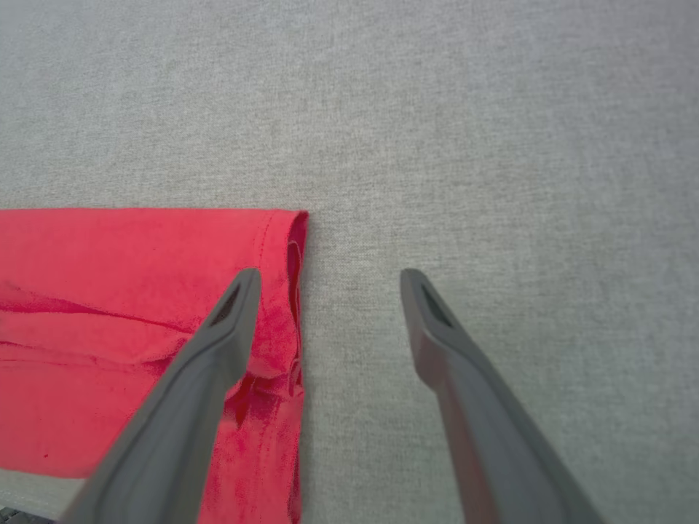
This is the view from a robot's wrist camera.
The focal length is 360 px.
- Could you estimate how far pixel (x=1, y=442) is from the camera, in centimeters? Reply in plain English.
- The depth of pixel (x=1, y=442) is 16.9 cm.
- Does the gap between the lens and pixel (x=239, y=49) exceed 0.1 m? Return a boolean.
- true
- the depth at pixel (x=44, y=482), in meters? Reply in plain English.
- From the viewpoint of this photo, pixel (x=44, y=482) is 0.171 m away.
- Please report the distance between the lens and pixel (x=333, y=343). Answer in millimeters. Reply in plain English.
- The z-distance from the camera to pixel (x=333, y=343) is 156 mm.
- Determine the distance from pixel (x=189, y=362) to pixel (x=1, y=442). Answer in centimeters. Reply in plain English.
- Pixel (x=189, y=362) and pixel (x=1, y=442) are 19.4 cm apart.
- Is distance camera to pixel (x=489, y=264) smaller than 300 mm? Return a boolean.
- true
